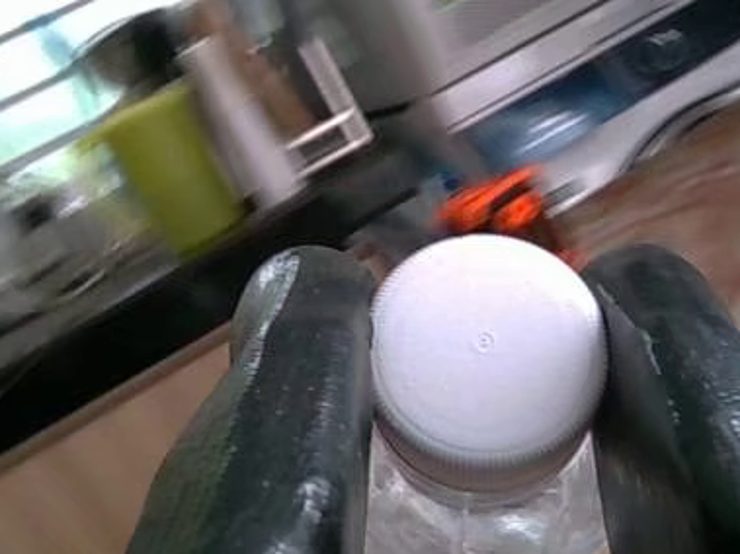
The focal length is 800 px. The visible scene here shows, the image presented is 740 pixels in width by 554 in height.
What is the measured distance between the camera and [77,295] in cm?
111.6

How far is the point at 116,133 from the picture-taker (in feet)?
3.222

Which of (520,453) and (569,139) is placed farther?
(569,139)

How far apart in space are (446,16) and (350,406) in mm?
832

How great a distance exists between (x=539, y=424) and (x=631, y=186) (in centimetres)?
70.4

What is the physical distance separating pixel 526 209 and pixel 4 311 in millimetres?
824

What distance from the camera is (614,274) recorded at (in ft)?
0.295

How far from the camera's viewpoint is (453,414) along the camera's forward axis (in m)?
0.085

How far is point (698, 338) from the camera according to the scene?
73 millimetres

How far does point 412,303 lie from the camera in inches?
3.58

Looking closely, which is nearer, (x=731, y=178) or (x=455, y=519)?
(x=455, y=519)

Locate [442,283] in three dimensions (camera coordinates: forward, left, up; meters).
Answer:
(0.091, -0.008, -0.001)

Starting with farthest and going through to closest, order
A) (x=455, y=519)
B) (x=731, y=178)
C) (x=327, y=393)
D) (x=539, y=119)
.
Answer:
(x=539, y=119) > (x=731, y=178) > (x=455, y=519) > (x=327, y=393)

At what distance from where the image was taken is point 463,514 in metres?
0.103

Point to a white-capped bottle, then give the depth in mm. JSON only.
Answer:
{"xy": [491, 406], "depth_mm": 85}

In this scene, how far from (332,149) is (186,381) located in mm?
346

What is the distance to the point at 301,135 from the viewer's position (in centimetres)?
102.2

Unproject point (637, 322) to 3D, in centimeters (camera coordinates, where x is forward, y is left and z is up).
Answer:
(7.9, -2.7, -0.5)
